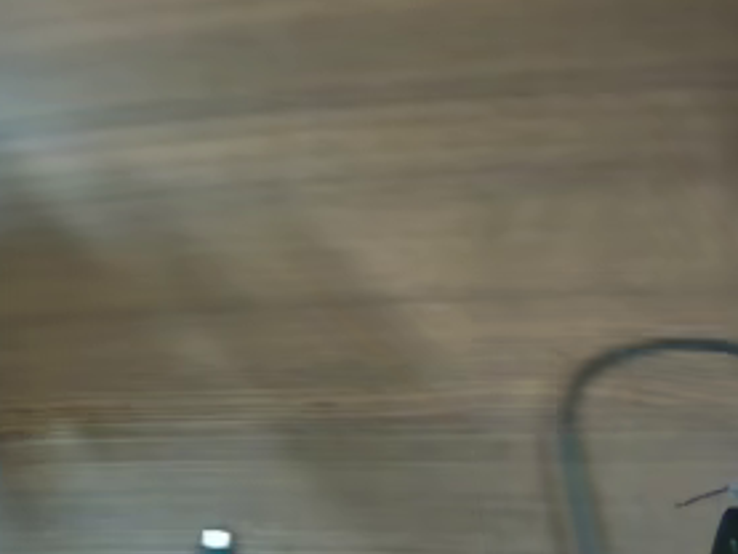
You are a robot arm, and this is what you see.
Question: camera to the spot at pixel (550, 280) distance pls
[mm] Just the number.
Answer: 409

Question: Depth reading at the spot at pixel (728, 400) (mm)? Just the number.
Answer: 392

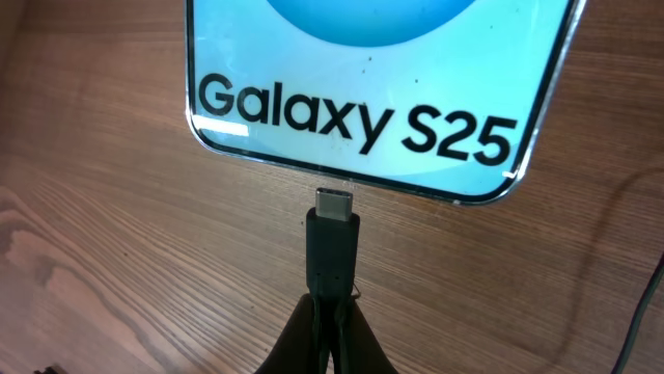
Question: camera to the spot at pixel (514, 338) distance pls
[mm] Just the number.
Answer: 252

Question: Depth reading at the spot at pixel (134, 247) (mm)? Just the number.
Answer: 419

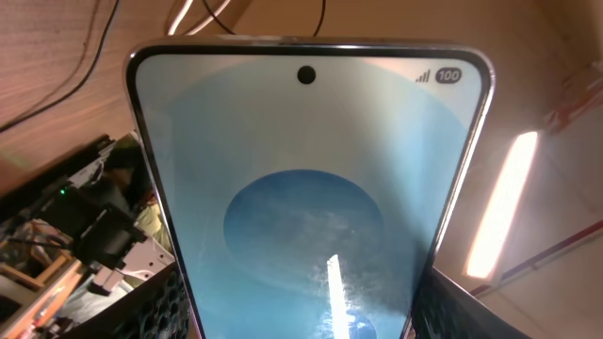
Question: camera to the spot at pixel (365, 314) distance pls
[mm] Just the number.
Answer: 90

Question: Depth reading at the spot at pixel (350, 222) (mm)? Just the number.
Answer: 74

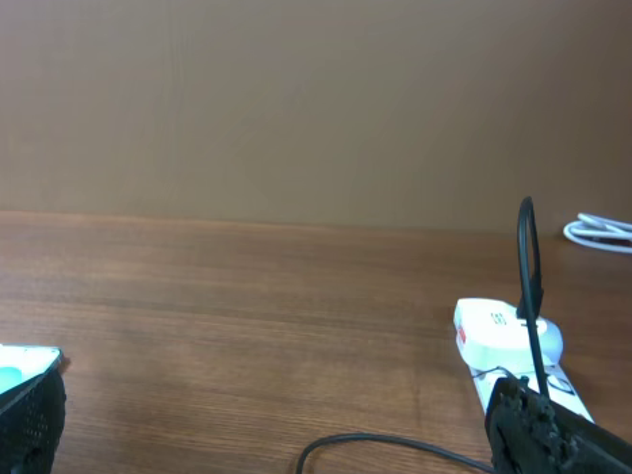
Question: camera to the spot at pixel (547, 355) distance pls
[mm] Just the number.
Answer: 336

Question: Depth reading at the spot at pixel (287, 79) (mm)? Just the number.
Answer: 565

